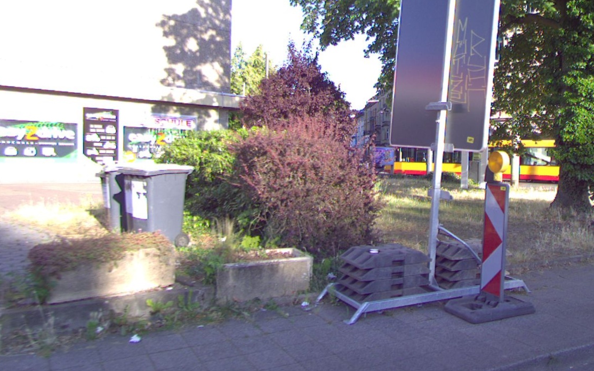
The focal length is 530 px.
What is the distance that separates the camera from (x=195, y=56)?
86.1 ft

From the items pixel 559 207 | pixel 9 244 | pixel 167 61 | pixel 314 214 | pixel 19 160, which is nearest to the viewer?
pixel 314 214

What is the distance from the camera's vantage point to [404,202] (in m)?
12.9

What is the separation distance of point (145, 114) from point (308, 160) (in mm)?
20285

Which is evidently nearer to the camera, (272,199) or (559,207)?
(272,199)

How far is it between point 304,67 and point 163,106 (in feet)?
47.0

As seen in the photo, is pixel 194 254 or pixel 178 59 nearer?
pixel 194 254

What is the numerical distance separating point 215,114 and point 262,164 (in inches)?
842

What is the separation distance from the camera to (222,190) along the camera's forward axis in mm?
8457

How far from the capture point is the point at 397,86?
595 cm

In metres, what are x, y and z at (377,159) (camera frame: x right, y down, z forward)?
(1.02, -0.32, 6.54)

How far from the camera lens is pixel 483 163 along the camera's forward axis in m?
22.8

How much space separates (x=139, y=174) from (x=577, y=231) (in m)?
6.61

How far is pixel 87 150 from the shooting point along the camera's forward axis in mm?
23387

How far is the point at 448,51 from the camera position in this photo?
5163mm

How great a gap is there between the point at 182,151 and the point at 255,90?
3035 mm

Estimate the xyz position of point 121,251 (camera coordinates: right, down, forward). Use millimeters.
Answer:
(-1426, 519, 4581)

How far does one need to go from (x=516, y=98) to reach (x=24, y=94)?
1848 cm

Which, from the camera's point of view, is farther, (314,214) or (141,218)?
(141,218)

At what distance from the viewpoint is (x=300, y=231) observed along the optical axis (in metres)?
6.20

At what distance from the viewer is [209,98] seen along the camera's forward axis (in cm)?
2634

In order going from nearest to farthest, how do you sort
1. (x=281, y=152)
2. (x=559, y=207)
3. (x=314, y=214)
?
(x=314, y=214), (x=281, y=152), (x=559, y=207)

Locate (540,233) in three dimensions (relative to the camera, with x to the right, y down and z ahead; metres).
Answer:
(3.91, 0.75, 8.14)
